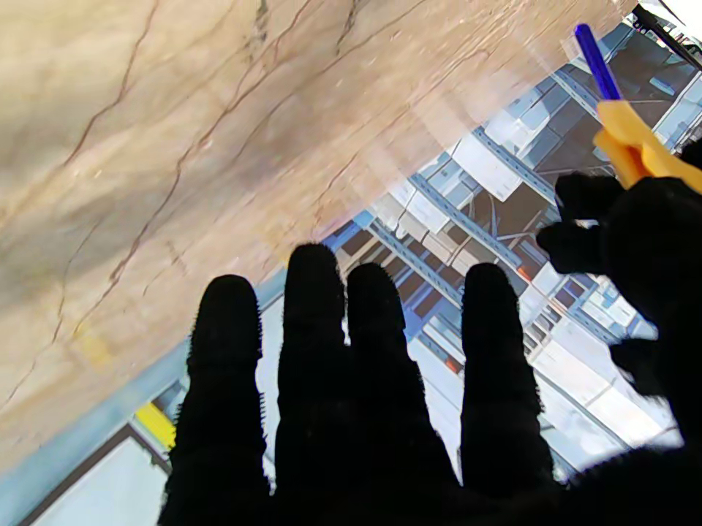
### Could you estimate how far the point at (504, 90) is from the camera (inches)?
21.1 inches

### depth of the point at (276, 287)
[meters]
0.491 meters

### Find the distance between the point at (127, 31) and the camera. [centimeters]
13.0 centimeters

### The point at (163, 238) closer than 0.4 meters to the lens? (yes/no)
yes

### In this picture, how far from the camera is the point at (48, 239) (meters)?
0.184 meters

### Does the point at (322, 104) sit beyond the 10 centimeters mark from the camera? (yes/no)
yes

